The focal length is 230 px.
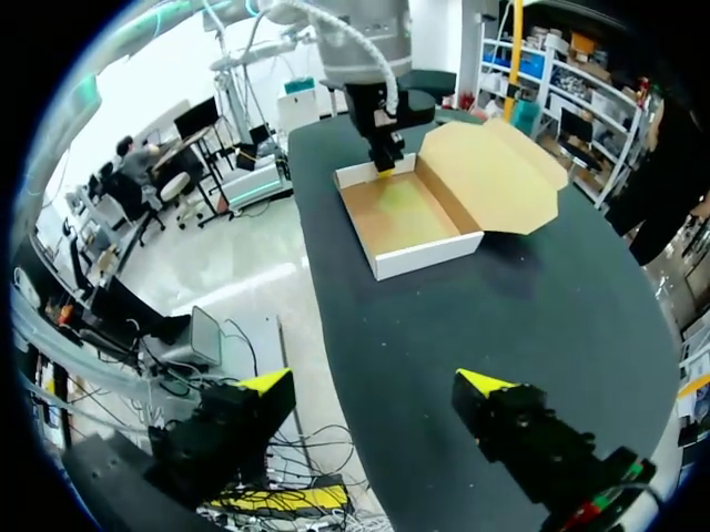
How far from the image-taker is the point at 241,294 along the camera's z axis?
117.2 cm

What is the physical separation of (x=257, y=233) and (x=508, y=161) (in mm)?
1539

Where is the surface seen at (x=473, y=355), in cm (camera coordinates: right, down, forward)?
(10.7, 7.4, 22.0)

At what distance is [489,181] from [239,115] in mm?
1836

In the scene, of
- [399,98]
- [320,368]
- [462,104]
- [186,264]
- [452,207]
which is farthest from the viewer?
[462,104]

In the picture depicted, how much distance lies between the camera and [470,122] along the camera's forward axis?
2.022 feet

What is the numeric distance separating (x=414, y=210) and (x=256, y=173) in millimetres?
1484

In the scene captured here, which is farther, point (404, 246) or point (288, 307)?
point (288, 307)

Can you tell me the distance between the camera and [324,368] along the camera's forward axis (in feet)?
3.066

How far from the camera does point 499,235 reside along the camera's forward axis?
31.0 cm

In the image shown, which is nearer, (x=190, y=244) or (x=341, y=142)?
(x=341, y=142)

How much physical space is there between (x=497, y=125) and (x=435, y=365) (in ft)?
1.363

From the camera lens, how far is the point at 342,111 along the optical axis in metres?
2.648

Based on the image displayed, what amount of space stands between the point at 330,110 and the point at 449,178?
3.254 m

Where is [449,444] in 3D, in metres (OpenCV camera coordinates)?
(0.075, 0.153, 0.174)

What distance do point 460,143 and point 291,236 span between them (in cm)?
126.1

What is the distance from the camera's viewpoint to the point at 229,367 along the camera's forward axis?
2.788 ft

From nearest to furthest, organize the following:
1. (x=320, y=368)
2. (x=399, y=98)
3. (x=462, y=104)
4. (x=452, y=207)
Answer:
(x=399, y=98)
(x=452, y=207)
(x=320, y=368)
(x=462, y=104)

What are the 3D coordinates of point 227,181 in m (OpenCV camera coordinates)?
(-1.050, -0.758, 1.346)

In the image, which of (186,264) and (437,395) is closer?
(437,395)

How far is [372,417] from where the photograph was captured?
195 millimetres

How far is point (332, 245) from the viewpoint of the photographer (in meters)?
0.312

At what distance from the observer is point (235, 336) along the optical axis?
3.076 feet
